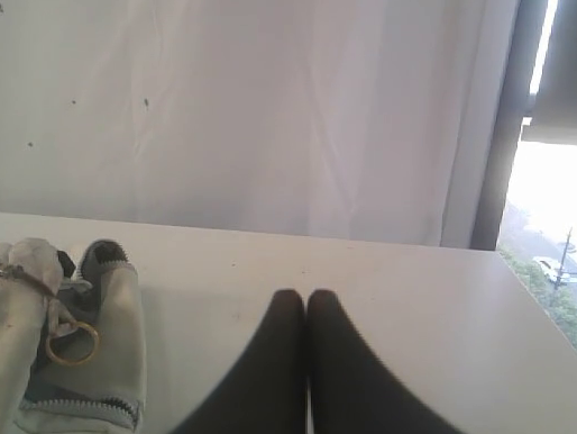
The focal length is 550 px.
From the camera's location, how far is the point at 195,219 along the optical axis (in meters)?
0.808

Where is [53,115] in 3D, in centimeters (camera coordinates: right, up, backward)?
(-32.0, 13.9, -75.6)

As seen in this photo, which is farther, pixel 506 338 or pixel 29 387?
pixel 506 338

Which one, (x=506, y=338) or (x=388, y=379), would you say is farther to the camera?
(x=506, y=338)

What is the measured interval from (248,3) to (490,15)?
0.344 m

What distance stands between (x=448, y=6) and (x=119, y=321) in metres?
0.562

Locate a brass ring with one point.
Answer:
[72,344]

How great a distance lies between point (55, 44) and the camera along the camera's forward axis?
72.5 centimetres

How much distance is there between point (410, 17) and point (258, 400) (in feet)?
2.398

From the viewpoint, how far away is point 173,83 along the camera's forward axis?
743 millimetres

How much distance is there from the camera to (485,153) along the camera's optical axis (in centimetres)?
87.2

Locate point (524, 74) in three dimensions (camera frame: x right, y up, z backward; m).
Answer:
(0.405, 0.244, -0.946)

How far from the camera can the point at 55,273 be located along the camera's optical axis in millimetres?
358

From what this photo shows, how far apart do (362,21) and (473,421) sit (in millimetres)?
507

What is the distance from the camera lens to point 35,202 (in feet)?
2.613

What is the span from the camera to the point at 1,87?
0.743m

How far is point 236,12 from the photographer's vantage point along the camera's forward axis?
0.714m

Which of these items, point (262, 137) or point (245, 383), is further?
point (262, 137)
